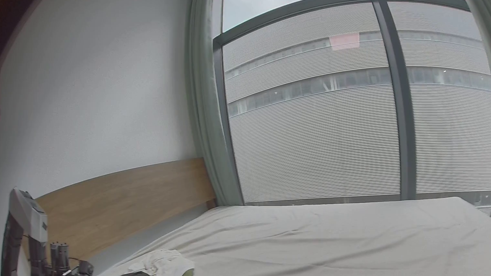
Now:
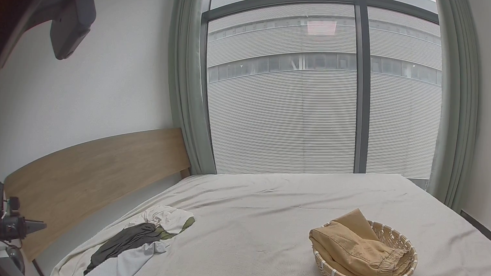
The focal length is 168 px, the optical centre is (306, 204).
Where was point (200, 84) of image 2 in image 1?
[219, 111]
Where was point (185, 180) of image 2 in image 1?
[208, 213]
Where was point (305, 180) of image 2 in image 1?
[339, 214]
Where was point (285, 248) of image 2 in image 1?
out of view
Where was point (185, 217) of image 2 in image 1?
[183, 269]
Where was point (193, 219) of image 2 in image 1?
[192, 272]
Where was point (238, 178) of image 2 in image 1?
[261, 211]
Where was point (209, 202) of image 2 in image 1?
[217, 247]
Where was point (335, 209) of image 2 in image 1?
[377, 270]
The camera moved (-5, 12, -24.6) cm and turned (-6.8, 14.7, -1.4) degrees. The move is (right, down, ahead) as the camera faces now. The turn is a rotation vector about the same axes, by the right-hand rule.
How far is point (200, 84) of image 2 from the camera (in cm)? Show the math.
Same point in image 1: (219, 111)
Lens distortion: too large to triangulate
Estimated depth ≈ 110.5 cm
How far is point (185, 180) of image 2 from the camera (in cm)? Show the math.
Same point in image 1: (208, 213)
Lens distortion: too large to triangulate
Estimated depth ≈ 128.6 cm
